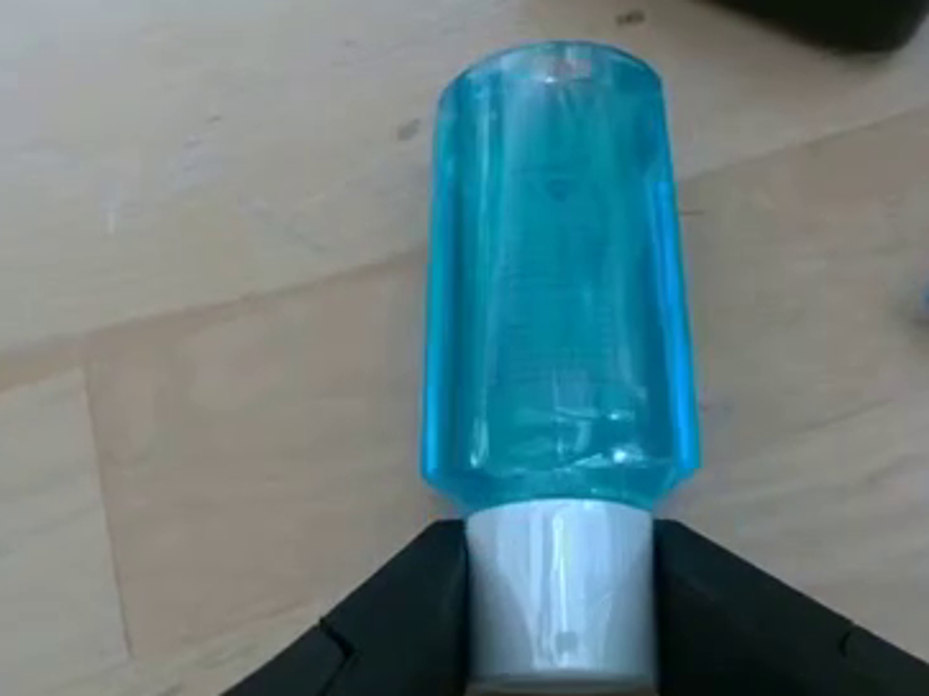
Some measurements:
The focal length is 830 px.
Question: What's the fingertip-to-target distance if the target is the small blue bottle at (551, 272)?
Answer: 1.4 inches

